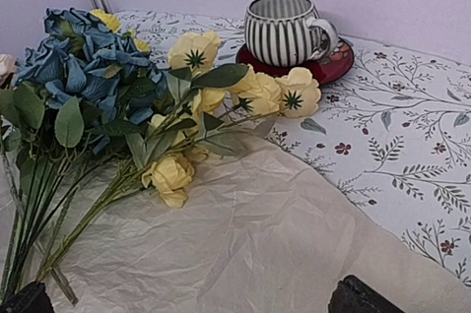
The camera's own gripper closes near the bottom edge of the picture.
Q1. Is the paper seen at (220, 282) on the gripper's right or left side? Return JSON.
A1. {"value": "right"}

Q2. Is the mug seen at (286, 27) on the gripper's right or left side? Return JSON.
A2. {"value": "right"}

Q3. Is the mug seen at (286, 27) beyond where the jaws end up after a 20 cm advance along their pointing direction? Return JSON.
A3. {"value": true}

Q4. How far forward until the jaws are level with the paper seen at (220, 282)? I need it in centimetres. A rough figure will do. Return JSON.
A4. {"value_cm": 10}

